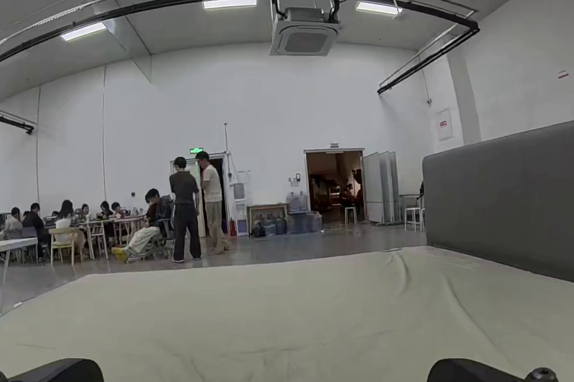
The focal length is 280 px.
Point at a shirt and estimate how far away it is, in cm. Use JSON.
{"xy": [209, 177], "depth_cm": 474.3}
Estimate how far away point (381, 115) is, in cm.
723.5
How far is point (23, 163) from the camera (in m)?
6.72
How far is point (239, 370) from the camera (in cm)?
50.1
